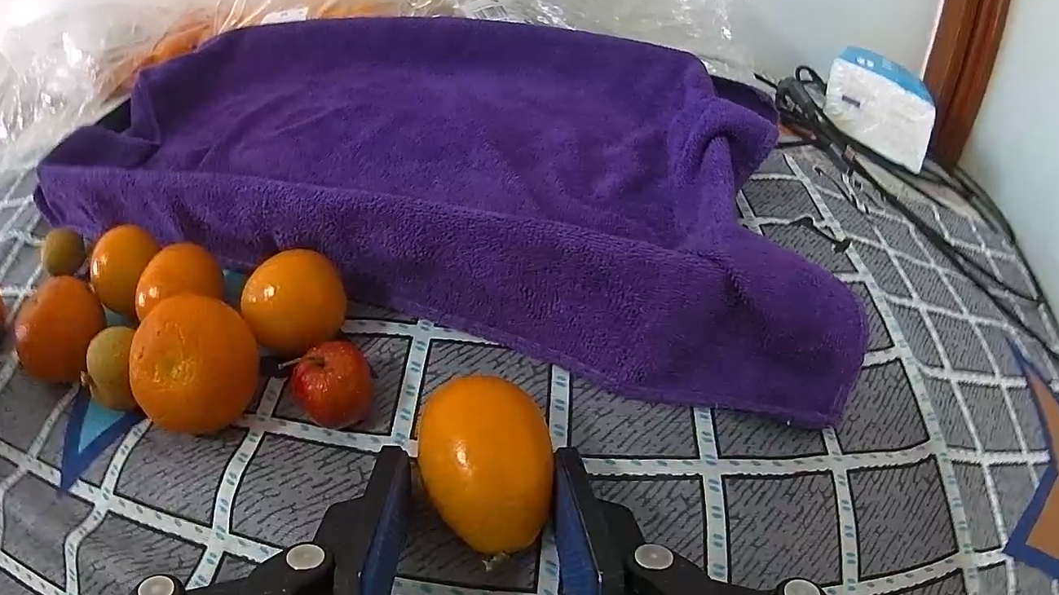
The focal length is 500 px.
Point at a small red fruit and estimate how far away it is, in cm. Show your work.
Pixel: (333, 382)
Endpoints: (321, 343), (342, 428)
Span in the image = √((342 - 321)² + (428 - 343)²) = 88 px
True span ≈ 2.3 cm
Distance from the camera = focal length · true span / span in the image = 500 · 2.3 / 88 = 13.1 cm
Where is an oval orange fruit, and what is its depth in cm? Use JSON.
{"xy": [487, 461], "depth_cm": 10.3}
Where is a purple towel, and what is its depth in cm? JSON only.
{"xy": [469, 180], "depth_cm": 19.9}
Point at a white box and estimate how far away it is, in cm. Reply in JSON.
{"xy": [881, 107], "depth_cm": 24.2}
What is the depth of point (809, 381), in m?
0.124
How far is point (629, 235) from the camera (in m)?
0.175
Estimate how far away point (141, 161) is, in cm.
22.9
